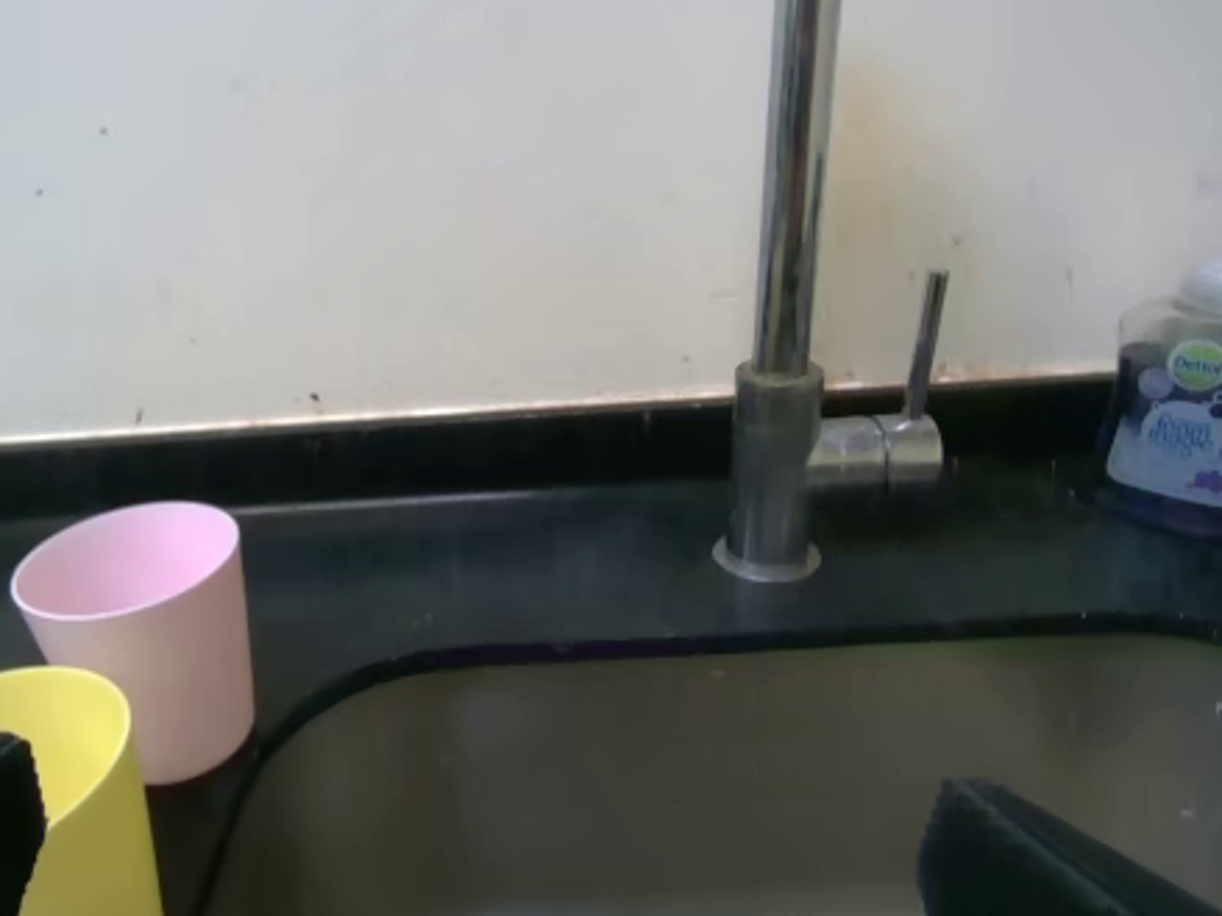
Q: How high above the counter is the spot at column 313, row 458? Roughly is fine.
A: 0.03 meters
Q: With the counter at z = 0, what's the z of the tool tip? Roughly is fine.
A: 0.16 meters
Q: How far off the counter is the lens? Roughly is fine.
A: 0.24 meters
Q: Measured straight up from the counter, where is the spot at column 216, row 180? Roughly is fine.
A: 0.17 meters
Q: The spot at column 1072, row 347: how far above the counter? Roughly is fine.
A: 0.05 meters
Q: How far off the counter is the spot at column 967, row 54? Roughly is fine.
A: 0.20 meters
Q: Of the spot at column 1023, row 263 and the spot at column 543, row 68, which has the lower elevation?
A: the spot at column 1023, row 263
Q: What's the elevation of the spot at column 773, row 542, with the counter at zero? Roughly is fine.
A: 0.02 meters
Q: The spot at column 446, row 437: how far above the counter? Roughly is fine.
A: 0.04 meters
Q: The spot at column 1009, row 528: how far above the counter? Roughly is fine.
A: 0.00 meters
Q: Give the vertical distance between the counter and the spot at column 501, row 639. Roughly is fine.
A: 0.00 meters
